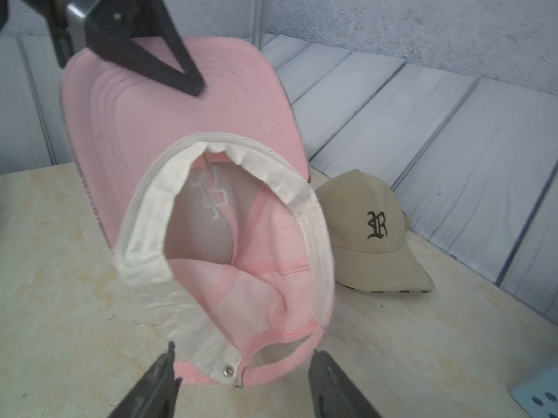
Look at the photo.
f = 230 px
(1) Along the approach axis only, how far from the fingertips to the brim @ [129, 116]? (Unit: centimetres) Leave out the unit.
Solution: 12.3
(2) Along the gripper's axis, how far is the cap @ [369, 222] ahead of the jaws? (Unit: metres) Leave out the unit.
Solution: 0.262
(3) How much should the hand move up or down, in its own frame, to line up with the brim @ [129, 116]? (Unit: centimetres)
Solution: up 7.6
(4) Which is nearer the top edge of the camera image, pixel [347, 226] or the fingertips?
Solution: pixel [347, 226]
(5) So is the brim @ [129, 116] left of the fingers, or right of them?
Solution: left
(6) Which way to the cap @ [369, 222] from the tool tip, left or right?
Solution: right
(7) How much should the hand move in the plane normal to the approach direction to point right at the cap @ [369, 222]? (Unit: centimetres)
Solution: right 18.9, down 7.4
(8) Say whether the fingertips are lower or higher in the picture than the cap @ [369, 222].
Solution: lower
